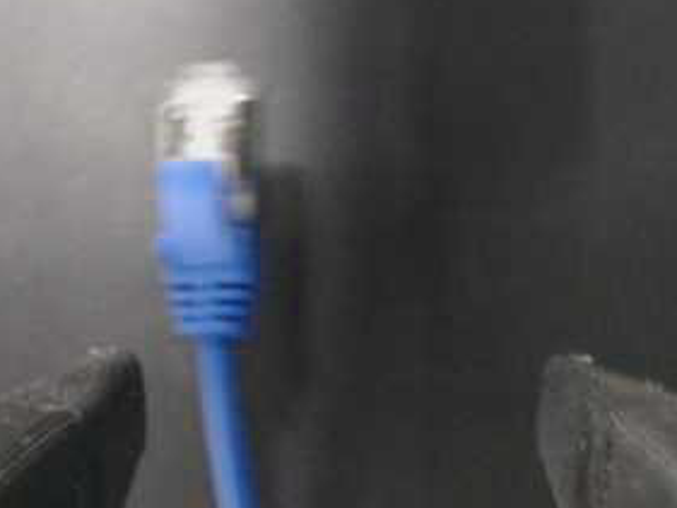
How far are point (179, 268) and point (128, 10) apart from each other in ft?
0.16

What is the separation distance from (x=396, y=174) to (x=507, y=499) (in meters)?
0.05

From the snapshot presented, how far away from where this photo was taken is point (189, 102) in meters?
0.22

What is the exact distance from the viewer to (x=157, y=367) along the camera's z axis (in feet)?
0.73

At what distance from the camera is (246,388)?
0.22 metres

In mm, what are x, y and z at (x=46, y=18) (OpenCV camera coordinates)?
(-44, -36, 238)

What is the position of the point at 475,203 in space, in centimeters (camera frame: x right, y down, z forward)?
(2.0, -0.7, 22.5)

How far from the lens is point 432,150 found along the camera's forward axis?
0.23 meters

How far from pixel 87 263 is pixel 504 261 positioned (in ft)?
0.20

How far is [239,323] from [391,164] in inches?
1.37

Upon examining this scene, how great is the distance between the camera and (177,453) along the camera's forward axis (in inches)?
8.64

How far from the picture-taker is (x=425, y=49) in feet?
0.76

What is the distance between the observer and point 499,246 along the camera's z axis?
0.732 feet

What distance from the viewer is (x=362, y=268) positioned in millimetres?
224

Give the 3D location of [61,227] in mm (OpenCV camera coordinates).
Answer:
(-40, -4, 229)

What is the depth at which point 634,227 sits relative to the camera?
22.3 centimetres

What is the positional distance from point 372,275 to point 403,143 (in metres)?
0.02

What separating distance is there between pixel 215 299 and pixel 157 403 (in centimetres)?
2.1
